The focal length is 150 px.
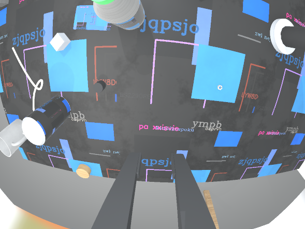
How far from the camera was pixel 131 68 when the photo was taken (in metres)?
0.29

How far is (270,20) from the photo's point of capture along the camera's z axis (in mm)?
225

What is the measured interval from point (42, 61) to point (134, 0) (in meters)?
0.29

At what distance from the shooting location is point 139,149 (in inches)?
15.23

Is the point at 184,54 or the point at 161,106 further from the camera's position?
the point at 161,106

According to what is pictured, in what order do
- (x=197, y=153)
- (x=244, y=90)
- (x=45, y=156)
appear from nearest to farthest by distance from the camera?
(x=244, y=90), (x=197, y=153), (x=45, y=156)

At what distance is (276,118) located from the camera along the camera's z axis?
13.25 inches

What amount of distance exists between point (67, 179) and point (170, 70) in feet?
7.40

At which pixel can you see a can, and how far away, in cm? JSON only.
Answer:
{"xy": [45, 120], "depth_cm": 24.3}

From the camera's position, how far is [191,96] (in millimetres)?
319

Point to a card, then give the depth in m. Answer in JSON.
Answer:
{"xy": [89, 20], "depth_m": 0.248}

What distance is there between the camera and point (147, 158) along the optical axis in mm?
402

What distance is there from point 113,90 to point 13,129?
1.148 feet

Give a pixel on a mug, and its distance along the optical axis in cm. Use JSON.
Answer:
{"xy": [11, 138], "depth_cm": 29.8}

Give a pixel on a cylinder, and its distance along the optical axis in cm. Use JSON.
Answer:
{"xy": [83, 171], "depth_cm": 40.9}

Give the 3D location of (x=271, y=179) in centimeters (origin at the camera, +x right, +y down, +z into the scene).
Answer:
(198.9, 107.8, 181.2)

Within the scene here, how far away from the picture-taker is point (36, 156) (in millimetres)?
429

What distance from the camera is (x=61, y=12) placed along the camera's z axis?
0.770ft

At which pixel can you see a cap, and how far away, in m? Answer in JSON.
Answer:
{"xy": [99, 86], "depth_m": 0.292}

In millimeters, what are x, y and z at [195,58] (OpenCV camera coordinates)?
(88, -113, 283)

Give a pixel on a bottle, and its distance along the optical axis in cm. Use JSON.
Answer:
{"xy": [119, 9], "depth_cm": 13.4}

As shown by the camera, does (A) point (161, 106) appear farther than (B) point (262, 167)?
No

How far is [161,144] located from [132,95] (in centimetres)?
14.5
